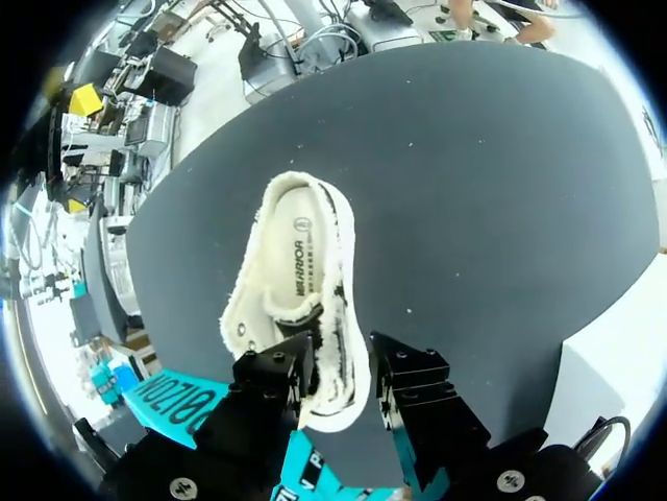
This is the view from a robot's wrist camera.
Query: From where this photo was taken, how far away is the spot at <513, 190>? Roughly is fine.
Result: 6 inches
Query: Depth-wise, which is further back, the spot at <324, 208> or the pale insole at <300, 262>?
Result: the pale insole at <300, 262>
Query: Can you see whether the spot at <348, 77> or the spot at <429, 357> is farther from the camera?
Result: the spot at <348, 77>
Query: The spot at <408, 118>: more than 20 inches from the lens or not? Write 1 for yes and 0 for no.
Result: 0
